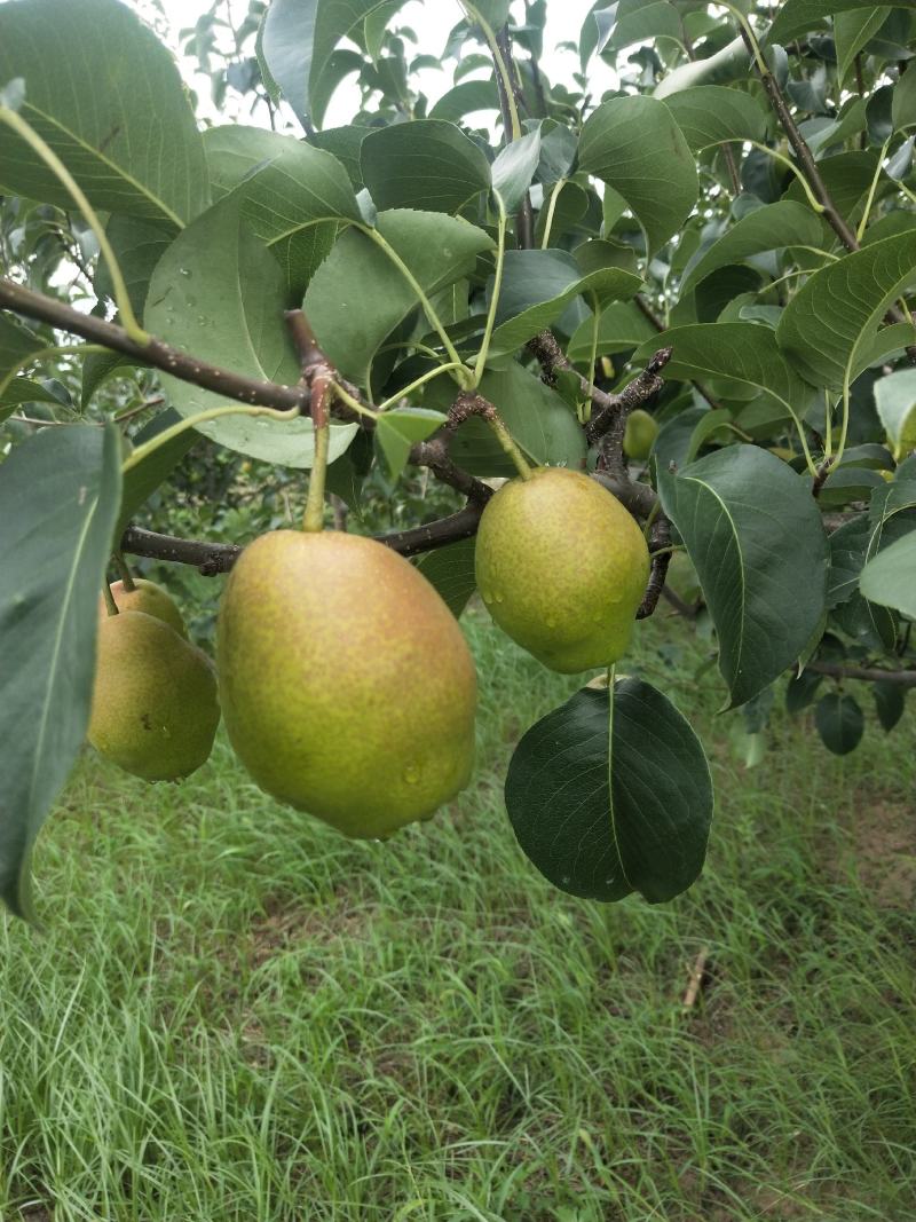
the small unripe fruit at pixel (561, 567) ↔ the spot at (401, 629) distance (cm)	8
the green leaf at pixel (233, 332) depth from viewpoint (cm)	50
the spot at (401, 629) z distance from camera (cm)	42
